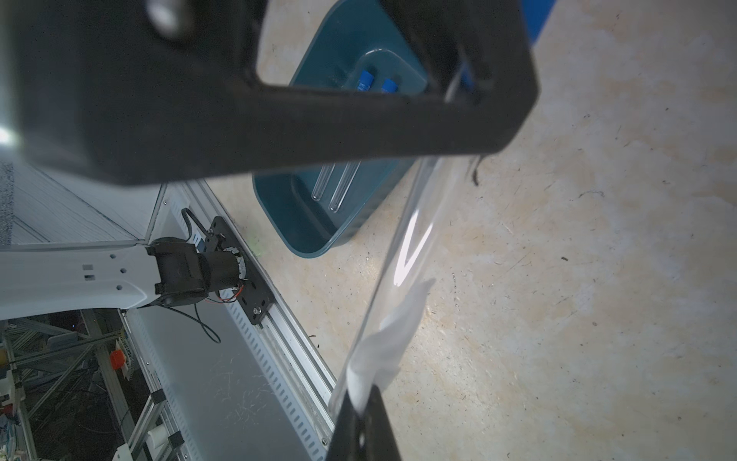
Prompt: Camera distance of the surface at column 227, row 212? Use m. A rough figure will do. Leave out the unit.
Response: 0.48

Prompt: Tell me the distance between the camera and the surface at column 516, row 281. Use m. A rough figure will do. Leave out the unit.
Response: 0.25

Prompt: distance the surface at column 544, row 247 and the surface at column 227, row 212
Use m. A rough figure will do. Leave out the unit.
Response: 0.48

